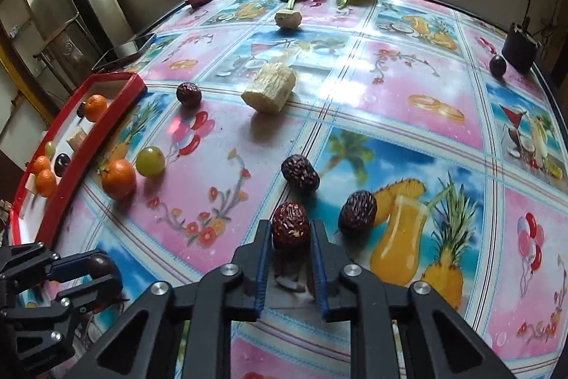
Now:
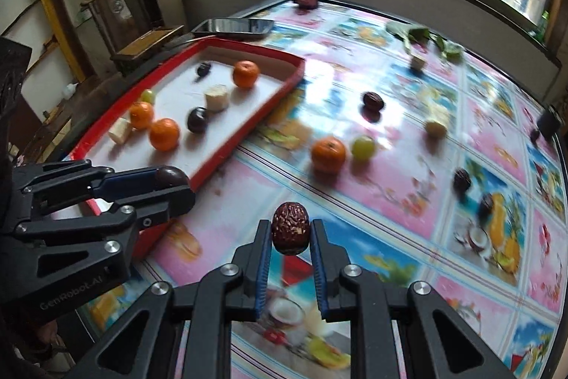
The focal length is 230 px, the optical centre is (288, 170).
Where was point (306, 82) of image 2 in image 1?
[148, 94]
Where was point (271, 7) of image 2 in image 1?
[167, 17]
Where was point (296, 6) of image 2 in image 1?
[190, 7]
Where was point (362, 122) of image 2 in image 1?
[174, 125]
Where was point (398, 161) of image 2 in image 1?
[199, 167]
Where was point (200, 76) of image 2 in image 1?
[80, 117]
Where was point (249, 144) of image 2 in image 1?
[88, 178]
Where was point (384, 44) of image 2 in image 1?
[261, 14]
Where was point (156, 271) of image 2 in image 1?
[47, 293]
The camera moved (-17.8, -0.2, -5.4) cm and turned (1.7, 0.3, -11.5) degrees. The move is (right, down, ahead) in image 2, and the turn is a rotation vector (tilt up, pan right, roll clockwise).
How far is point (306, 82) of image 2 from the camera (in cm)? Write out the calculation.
Match in image 1: (148, 94)
Lens distortion: too large to triangulate
Estimated depth ≈ 28.8 cm
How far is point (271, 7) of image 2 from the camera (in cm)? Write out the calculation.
Match in image 1: (167, 17)
Lens distortion: too large to triangulate
Estimated depth ≈ 48.5 cm
